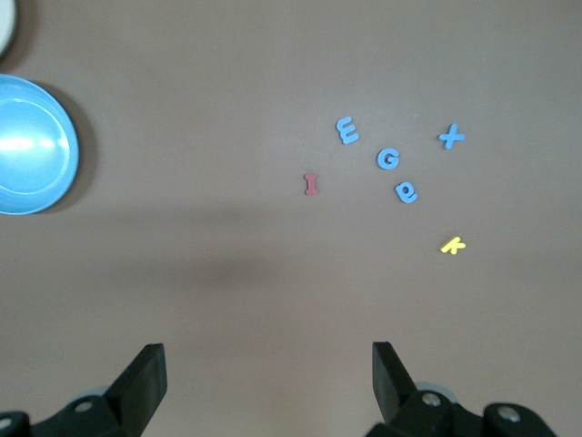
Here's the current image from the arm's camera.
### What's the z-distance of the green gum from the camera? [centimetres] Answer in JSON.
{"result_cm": null}

